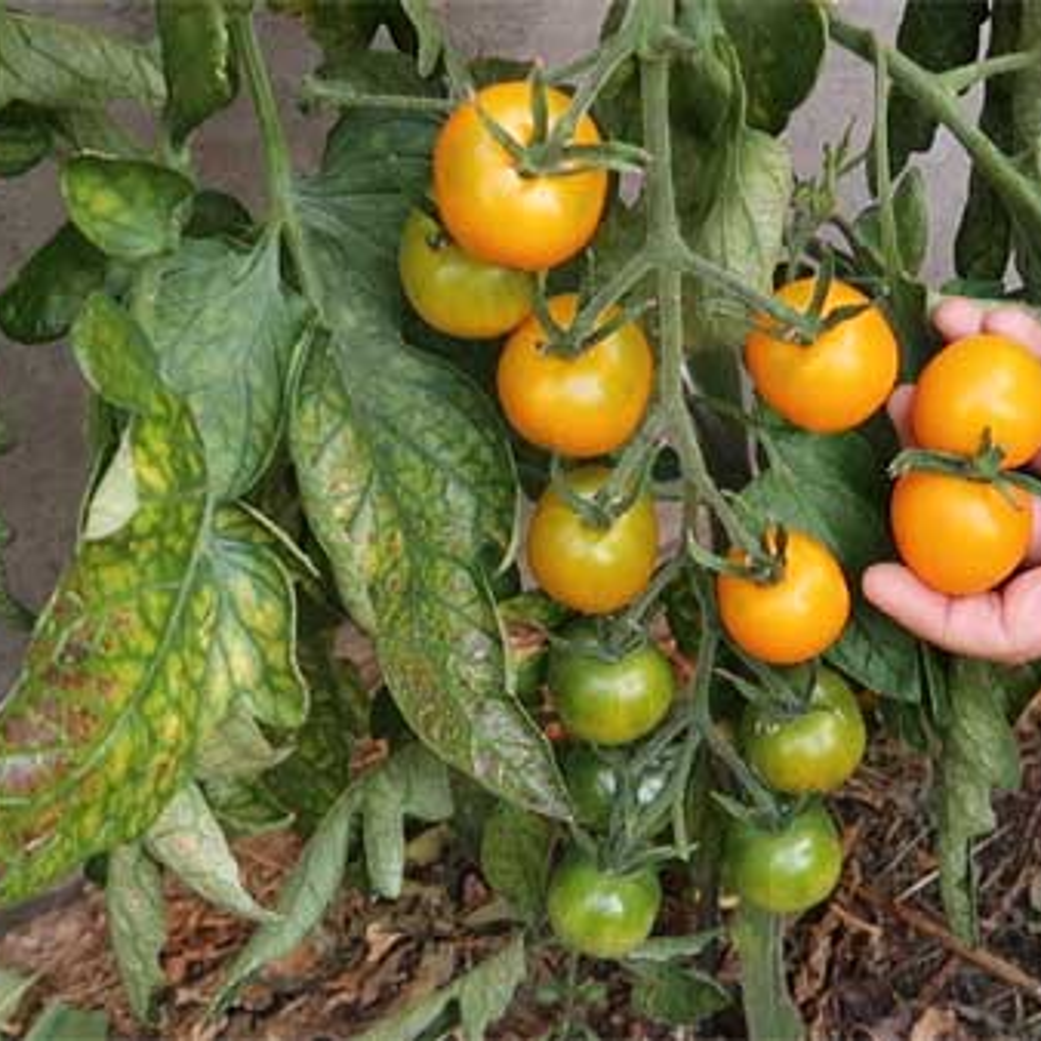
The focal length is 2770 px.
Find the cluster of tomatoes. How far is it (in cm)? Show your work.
Location: (623, 543)
Opposite edges: (525, 81), (839, 876)
Size in pixels = sqrt((839 - 525)**2 + (876 - 81)**2) = 855 px
Physical size ~ 24.3 cm
Depth = focal length * physical size / size in pixels = 2770 * 24.3 / 855 = 78.7 cm
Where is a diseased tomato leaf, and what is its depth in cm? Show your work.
Location: (408, 475)
Opposite edges: (340, 124), (500, 796)
Size in pixels = sqrt((500 - 340)**2 + (796 - 124)**2) = 691 px
Physical size ~ 19.3 cm
Depth = focal length * physical size / size in pixels = 2770 * 19.3 / 691 = 77.4 cm
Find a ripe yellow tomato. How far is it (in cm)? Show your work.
Location: (515, 195)
Opposite edges: (466, 103), (562, 263)
Size in pixels = sqrt((562 - 466)**2 + (263 - 103)**2) = 187 px
Physical size ~ 4.8 cm
Depth = focal length * physical size / size in pixels = 2770 * 4.8 / 187 = 71.1 cm
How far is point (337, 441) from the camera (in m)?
0.764
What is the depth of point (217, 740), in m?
0.748
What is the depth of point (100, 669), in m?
0.722
